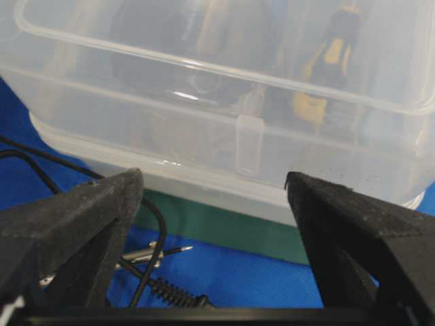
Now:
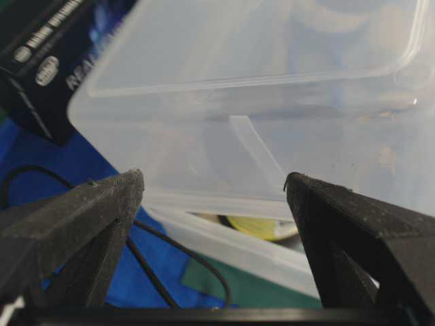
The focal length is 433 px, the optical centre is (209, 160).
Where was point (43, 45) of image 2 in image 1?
out of view
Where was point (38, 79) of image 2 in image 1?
out of view
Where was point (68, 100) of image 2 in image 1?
out of view
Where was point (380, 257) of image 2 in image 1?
on the gripper
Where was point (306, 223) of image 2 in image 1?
on the gripper
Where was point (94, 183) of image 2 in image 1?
on the gripper
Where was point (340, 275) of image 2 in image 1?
on the gripper
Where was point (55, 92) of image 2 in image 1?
out of view
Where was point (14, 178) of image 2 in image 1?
out of view
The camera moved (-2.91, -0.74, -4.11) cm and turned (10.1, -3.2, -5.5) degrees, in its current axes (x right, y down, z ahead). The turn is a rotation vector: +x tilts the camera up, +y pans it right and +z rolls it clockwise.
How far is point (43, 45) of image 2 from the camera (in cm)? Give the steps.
In image 1: out of view, so can't triangulate
Estimated depth ≈ 28.0 cm
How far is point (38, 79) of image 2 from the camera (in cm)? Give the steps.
In image 1: out of view, so can't triangulate
Estimated depth ≈ 28.5 cm
